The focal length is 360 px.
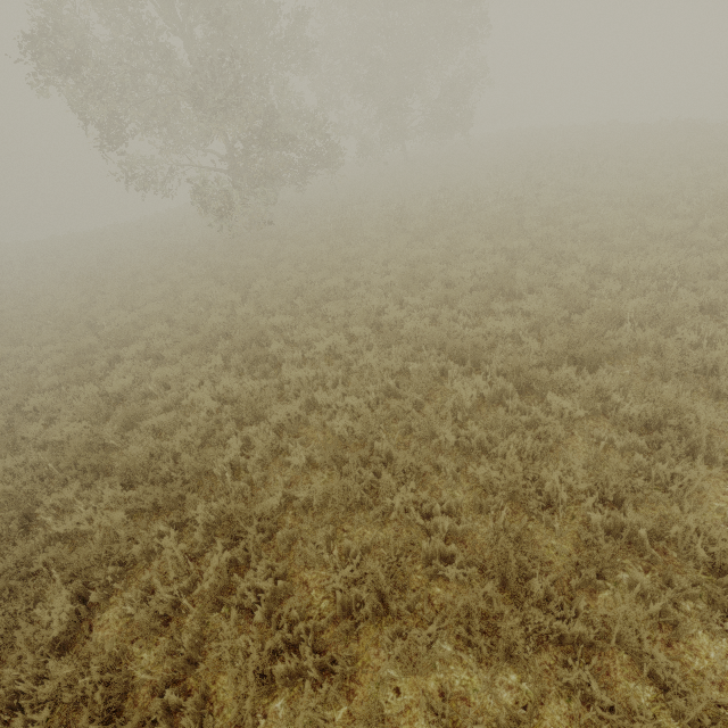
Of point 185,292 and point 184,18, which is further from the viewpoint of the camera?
point 184,18

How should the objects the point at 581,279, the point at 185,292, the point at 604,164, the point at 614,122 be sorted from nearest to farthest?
the point at 581,279 < the point at 185,292 < the point at 604,164 < the point at 614,122

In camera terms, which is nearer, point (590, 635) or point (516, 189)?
point (590, 635)

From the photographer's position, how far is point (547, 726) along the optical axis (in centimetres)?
292

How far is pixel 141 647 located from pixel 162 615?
310 mm

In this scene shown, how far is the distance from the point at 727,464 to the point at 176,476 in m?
7.26

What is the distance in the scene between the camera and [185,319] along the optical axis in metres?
10.6

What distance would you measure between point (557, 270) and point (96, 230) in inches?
1351

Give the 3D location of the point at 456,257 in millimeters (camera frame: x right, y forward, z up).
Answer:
(2694, 10578, 3091)

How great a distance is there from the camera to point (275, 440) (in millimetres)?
5938

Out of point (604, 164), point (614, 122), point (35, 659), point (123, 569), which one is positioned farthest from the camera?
point (614, 122)

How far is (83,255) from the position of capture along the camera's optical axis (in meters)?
21.8

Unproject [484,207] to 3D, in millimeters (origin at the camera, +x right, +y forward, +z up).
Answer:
(4551, 13805, 5932)

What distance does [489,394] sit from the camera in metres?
5.84

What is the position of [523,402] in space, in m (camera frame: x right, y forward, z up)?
(2.41, 5.48, -0.57)

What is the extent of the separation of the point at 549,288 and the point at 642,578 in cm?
632

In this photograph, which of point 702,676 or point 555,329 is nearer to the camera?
point 702,676

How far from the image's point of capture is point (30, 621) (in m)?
3.99

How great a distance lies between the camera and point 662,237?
9094 millimetres

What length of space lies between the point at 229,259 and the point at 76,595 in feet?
39.9

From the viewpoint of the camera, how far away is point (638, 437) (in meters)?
4.68

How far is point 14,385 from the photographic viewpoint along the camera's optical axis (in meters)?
8.79

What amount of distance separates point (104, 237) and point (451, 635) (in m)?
31.8
